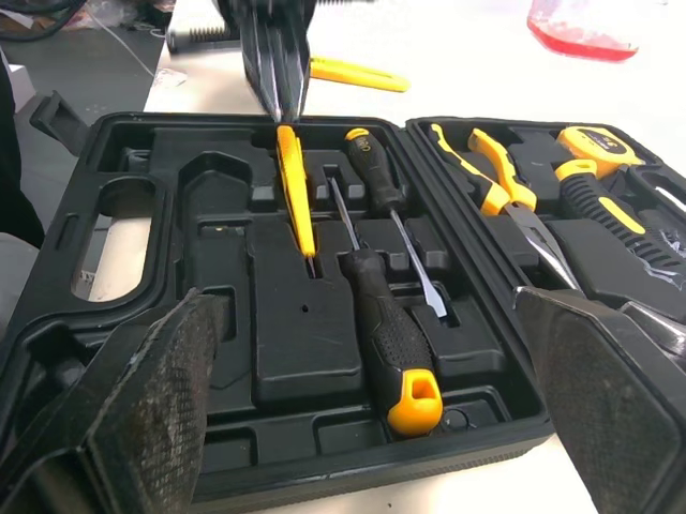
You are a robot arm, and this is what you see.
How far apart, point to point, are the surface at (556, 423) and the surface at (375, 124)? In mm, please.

approx. 248 mm

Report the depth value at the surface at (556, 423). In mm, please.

approx. 84 mm

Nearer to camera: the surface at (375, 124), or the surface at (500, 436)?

the surface at (500, 436)

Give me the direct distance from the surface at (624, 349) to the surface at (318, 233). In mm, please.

approx. 161 mm

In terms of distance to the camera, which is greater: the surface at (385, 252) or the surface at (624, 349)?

the surface at (385, 252)

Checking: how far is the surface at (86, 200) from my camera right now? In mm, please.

approx. 197 mm

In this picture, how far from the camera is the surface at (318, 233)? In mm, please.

approx. 213 mm

